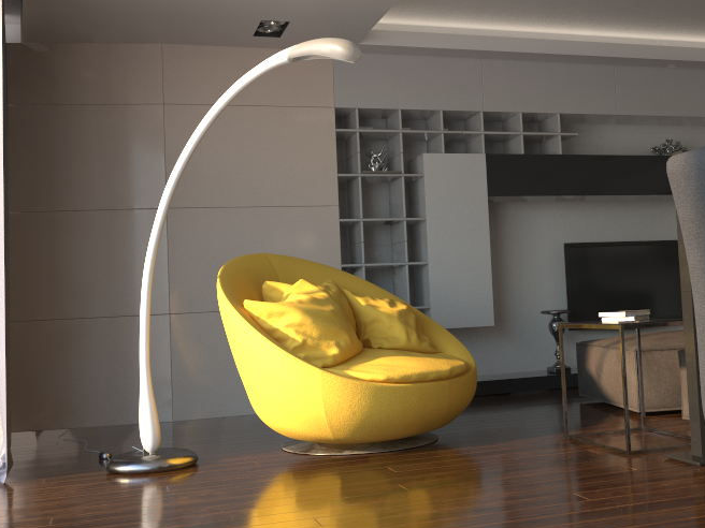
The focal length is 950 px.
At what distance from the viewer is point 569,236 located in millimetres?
7515

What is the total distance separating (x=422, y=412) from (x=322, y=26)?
9.33ft

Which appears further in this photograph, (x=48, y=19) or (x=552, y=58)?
(x=552, y=58)

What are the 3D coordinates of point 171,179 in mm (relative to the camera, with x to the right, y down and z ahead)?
(-815, -384, 4388)

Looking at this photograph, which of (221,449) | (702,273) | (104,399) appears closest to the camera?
(702,273)

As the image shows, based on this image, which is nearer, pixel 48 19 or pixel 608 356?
pixel 608 356

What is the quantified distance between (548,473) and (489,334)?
12.0ft

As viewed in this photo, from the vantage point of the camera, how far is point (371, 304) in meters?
5.13

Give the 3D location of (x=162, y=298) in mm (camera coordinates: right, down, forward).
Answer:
(-1229, 226, 6347)

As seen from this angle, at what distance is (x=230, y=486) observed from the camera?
3859 mm

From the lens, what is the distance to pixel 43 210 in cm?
631

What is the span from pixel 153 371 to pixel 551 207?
10.9 ft

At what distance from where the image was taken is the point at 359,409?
4.20m

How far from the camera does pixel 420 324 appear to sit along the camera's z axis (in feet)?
17.8

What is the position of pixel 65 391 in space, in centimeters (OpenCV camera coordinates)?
(-182, 81, 627)

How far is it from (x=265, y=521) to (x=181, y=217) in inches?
138

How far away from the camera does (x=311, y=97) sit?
6658mm

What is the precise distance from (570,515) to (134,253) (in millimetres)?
4076

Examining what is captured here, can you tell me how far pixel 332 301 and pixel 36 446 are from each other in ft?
6.45

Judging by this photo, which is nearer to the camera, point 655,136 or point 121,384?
point 121,384

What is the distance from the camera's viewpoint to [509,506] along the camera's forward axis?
124 inches

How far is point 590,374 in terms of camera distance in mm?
5824

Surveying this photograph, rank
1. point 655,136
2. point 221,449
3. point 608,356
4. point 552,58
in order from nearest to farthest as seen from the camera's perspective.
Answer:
point 221,449 → point 608,356 → point 552,58 → point 655,136
